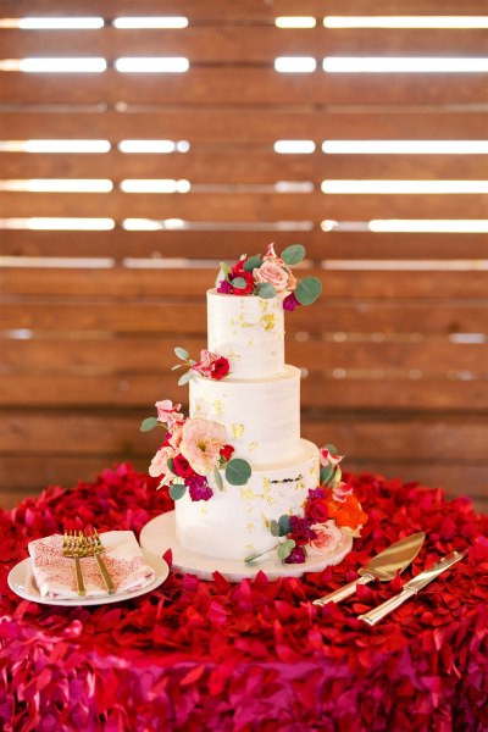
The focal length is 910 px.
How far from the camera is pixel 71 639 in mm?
1624

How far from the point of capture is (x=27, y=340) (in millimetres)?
3568

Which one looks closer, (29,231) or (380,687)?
(380,687)

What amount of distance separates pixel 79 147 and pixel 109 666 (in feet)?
7.70

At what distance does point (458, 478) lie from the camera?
356cm

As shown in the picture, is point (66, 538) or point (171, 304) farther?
point (171, 304)

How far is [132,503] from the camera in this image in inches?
90.3

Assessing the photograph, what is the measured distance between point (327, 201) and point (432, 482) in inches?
45.6

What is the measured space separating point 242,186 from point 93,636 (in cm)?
218

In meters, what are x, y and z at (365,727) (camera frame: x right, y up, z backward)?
(0.21, -0.63, -1.60)

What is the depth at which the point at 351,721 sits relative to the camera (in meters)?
1.58

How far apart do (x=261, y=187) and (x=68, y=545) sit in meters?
1.94

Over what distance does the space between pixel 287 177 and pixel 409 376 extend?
0.89 meters

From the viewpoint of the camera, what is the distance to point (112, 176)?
346 centimetres

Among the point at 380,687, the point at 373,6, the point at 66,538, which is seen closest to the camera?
the point at 380,687

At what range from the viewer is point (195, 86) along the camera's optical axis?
3377mm

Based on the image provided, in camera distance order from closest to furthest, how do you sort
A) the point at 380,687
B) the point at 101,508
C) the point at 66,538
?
the point at 380,687 < the point at 66,538 < the point at 101,508

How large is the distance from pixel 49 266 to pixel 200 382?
1.81m

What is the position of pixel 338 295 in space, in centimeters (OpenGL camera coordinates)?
(36, 27, -348)

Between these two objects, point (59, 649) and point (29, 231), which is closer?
point (59, 649)

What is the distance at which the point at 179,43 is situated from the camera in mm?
3342

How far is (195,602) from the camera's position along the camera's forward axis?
172cm

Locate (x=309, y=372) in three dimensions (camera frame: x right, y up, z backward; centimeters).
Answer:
(25, -3, -353)
